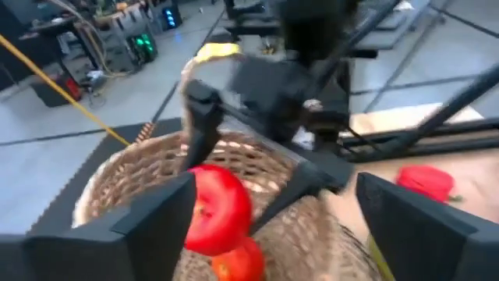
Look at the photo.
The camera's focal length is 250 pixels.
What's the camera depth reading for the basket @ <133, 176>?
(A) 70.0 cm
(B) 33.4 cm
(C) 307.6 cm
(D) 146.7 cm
(B)
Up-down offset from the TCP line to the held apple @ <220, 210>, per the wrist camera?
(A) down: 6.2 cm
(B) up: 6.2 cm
(A)
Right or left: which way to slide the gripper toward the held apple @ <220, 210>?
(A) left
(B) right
(A)
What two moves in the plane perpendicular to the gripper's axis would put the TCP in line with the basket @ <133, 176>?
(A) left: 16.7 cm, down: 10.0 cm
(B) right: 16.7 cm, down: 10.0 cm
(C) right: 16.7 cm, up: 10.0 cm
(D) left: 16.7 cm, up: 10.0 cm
(A)
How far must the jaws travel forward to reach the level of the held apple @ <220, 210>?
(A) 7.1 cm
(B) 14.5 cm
(A)
